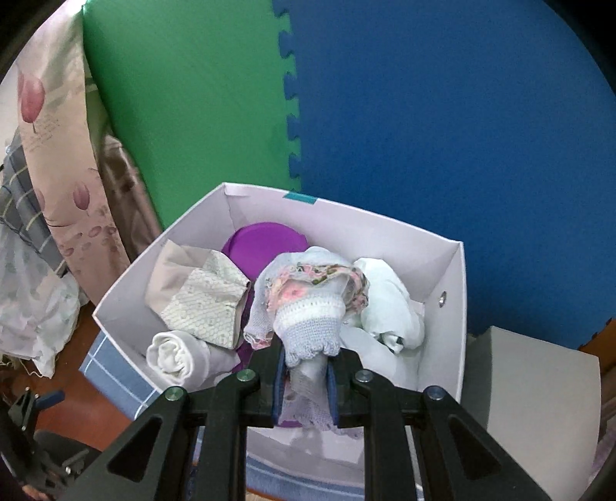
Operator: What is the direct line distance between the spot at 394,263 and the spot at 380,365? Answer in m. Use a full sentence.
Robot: As the crow flies, the spot at 394,263 to the spot at 380,365 is 0.126 meters.
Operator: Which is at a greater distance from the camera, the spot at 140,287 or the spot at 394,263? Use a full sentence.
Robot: Comparing the spot at 140,287 with the spot at 394,263, the object at greater depth is the spot at 394,263.
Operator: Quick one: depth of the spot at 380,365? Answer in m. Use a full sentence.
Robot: In camera coordinates, the spot at 380,365 has a depth of 0.181 meters.
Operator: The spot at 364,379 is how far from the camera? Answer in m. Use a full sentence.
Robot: In this image, the depth of the spot at 364,379 is roughly 0.075 meters.
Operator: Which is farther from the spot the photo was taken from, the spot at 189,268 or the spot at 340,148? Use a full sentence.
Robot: Of the spot at 189,268 and the spot at 340,148, the one farther from the camera is the spot at 340,148.
